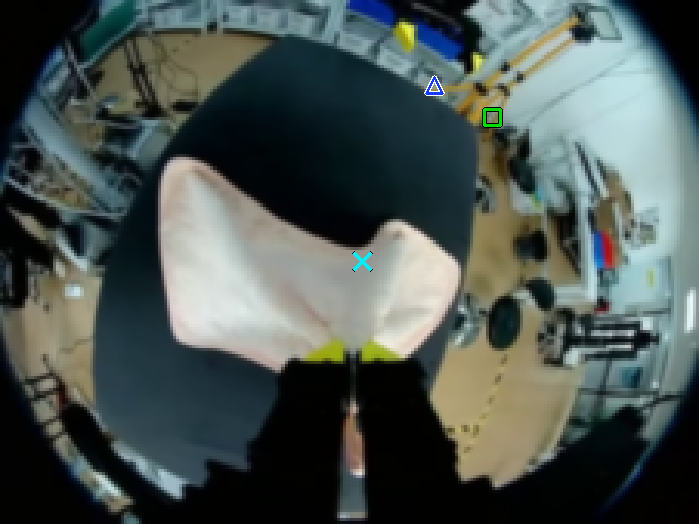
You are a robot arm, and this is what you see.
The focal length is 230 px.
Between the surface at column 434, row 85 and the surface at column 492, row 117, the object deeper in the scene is the surface at column 492, row 117.
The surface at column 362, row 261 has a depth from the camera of 37 cm.
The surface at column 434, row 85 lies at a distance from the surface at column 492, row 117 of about 80 cm.
